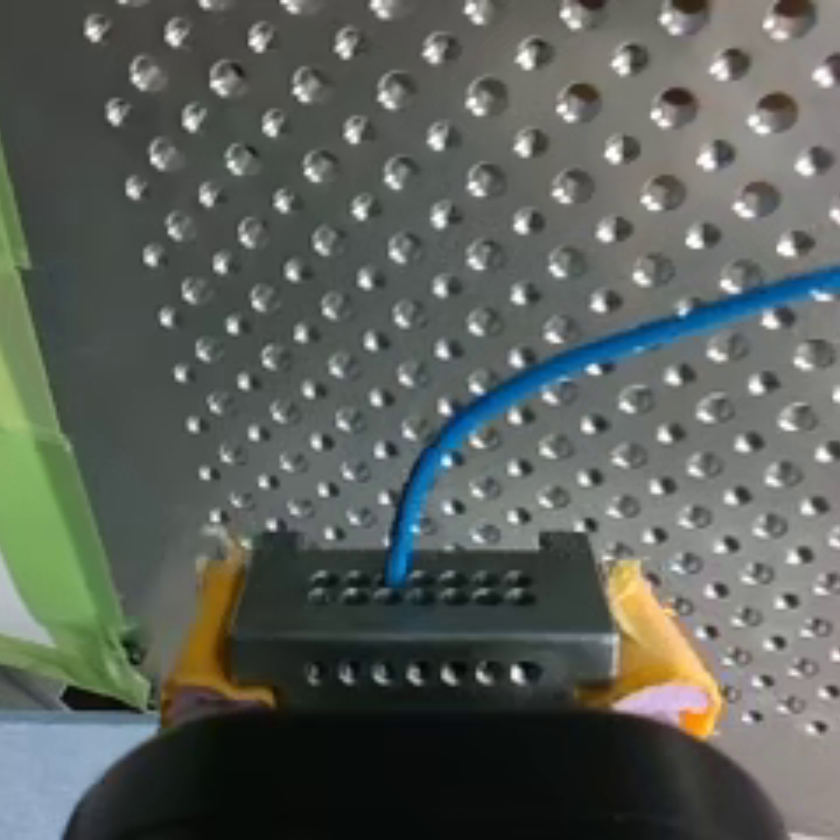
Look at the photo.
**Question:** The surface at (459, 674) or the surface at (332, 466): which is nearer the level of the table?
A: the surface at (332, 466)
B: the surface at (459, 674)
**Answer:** A

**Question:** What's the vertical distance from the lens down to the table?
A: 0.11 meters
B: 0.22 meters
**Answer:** B

